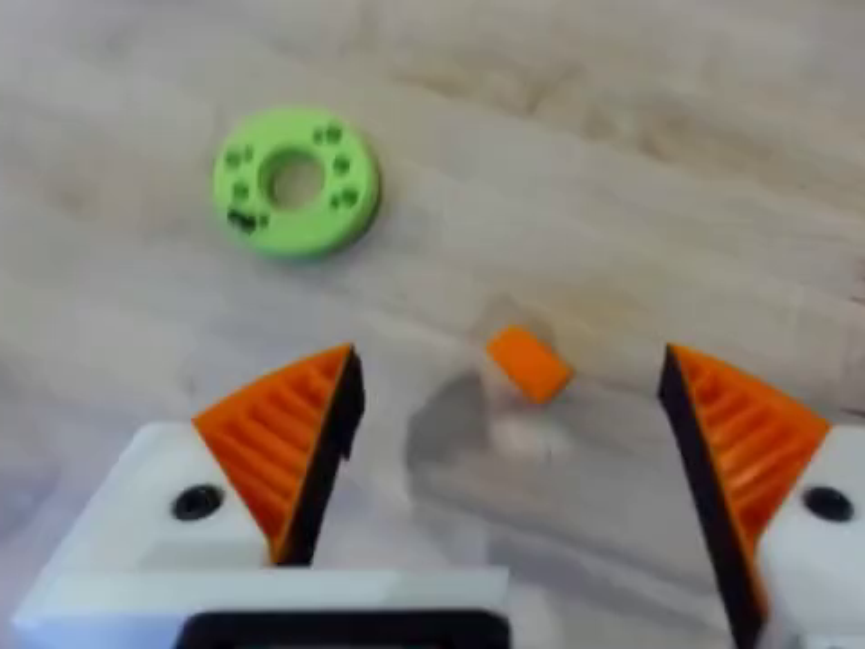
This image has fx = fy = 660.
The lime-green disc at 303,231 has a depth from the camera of 0.357 meters.
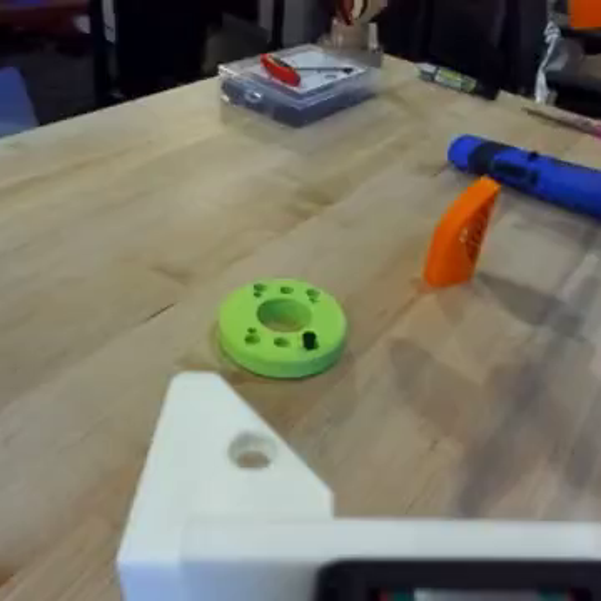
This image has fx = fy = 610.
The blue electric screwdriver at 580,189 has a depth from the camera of 0.618 meters.
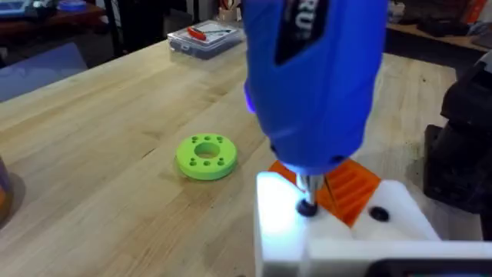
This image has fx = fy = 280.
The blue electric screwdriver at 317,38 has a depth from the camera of 0.065 meters.
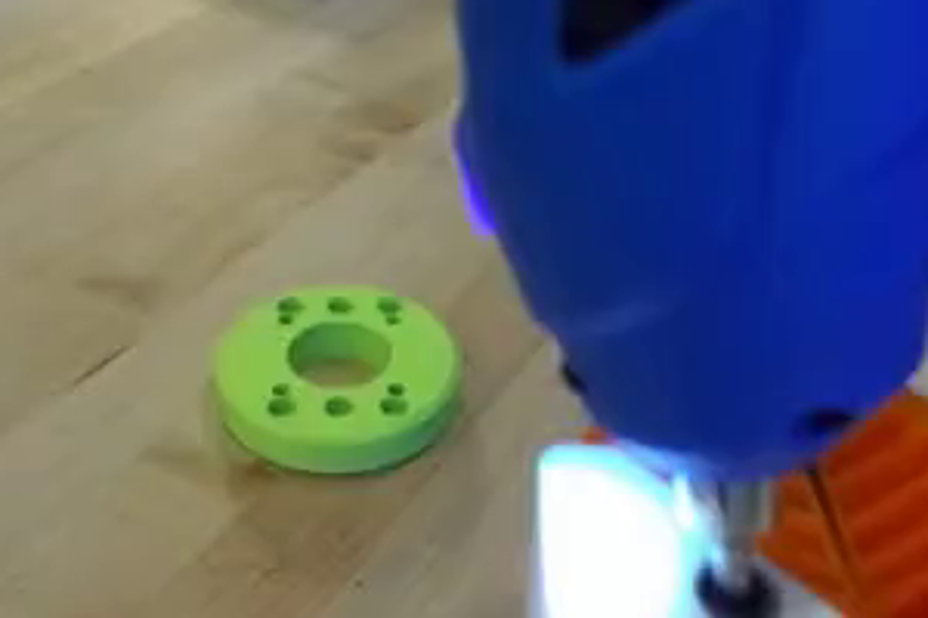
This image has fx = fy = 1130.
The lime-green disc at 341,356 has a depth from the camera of 0.431 meters.
